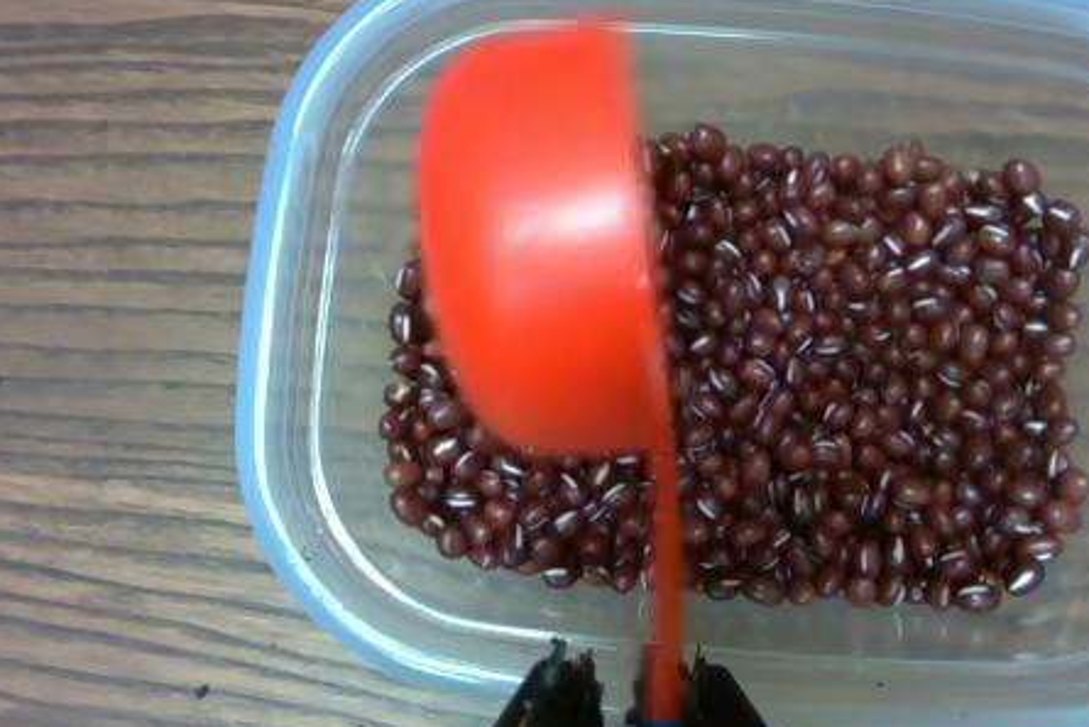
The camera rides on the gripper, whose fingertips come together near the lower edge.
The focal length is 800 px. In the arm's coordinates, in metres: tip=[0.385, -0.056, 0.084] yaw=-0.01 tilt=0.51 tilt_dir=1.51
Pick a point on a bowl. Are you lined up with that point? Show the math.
Bowl: pixel (1038, 69)
Going straight down, the gripper lands at: (640, 593)
Gap right in the image ≈ 0.098 m
Gap up in the image ≈ 0.128 m
Image right, in the arm's axes = (cos(yaw), sin(yaw)) = (cos(-0.01), sin(-0.01)) = (1.000, -0.010)
Image up, in the arm's axes = (-sin(yaw), cos(yaw)) = (0.010, 1.000)
Move = gap right * image right + gap up * image up = 0.098 * (1.000, -0.010) + 0.128 * (0.010, 1.000) = (0.099, 0.127) m
Target = tip + move = (0.385, -0.056) + (0.099, 0.127) = (0.484, 0.071) m
Distance to move = sqrt(0.099^2 + 0.127^2) = 0.161 m
Lined up (within 0.02 m)? 0.161 >= 0.02, so no
